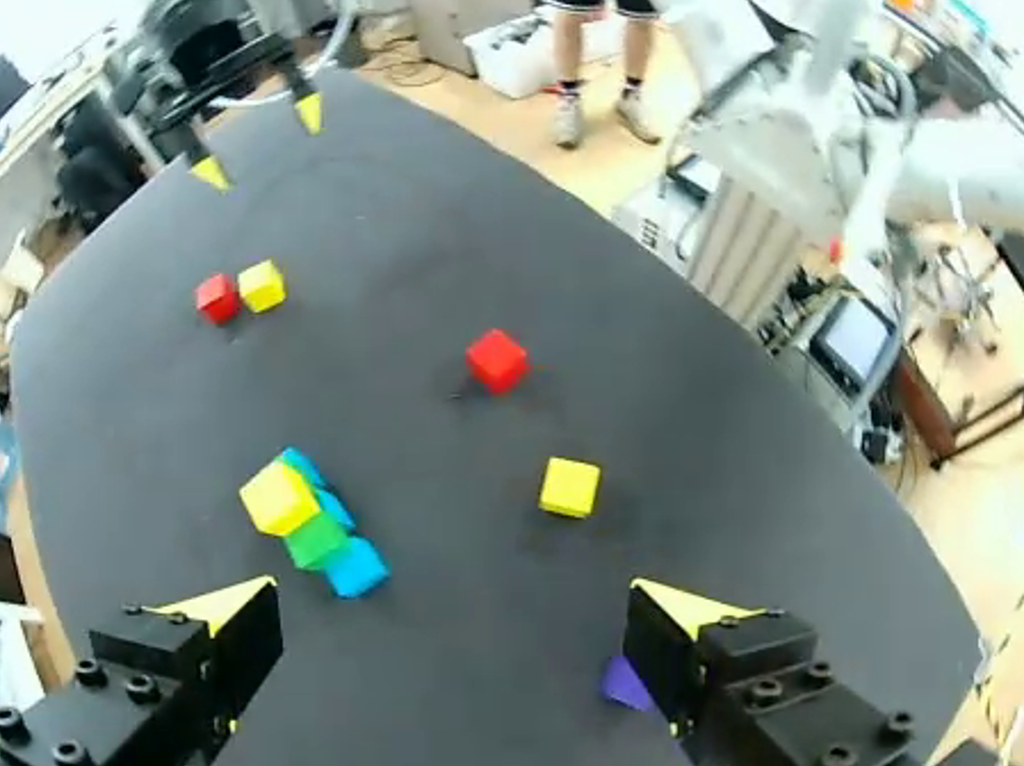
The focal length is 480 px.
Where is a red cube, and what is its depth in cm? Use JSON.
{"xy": [498, 361], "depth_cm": 33.7}
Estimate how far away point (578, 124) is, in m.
1.449
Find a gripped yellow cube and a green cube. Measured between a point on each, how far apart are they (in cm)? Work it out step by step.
Gripped yellow cube: pixel (279, 498), depth: about 26.4 cm
Green cube: pixel (320, 536), depth: about 28.1 cm
Difference in the image plane: about 3.3 cm
Depth difference = 28.1 - 26.4 = 1.7 cm
Distance = sqrt(difference in the image plane^2 + depth difference^2) = sqrt(3.3^2 + 1.7^2) = 3.7 cm
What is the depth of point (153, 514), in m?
0.371
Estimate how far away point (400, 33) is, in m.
2.038
